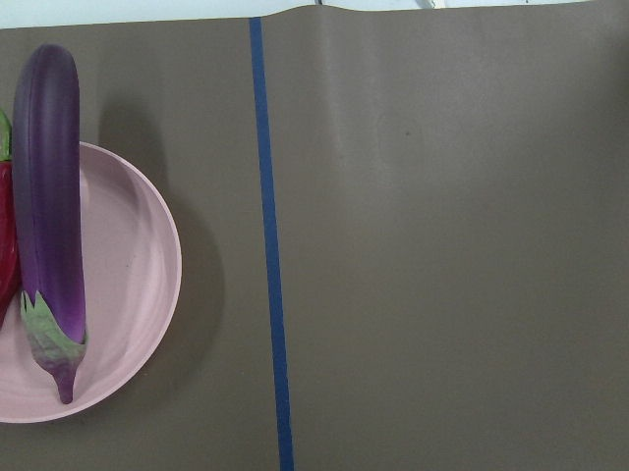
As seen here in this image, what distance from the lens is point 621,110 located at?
397mm

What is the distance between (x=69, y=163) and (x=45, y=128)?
0.086 feet

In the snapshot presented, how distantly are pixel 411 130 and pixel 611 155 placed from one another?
0.174 meters

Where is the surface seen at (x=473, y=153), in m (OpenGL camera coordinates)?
(0.133, 0.071, -0.384)

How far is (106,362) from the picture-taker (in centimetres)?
33.4

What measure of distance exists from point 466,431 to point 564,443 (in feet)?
0.249

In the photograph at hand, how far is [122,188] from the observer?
1.165ft

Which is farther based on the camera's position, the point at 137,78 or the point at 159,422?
the point at 137,78

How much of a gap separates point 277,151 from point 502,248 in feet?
0.655

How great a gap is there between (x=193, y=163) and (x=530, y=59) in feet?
1.006

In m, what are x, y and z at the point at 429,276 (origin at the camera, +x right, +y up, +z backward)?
(0.092, -0.031, -0.363)

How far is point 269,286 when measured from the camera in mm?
356

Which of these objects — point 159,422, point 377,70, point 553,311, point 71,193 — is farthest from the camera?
point 377,70

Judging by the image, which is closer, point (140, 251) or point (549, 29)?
point (140, 251)

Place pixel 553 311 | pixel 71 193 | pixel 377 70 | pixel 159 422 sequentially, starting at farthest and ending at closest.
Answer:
pixel 377 70
pixel 553 311
pixel 159 422
pixel 71 193

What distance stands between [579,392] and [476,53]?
29.3 centimetres

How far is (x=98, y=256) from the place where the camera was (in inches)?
13.76

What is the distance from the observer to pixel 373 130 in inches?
15.09

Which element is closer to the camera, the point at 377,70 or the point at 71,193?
the point at 71,193

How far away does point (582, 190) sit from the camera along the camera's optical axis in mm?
382

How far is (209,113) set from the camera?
0.381 metres

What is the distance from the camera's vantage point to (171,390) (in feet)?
1.112

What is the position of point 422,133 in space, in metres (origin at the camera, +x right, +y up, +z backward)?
(0.091, 0.088, -0.385)
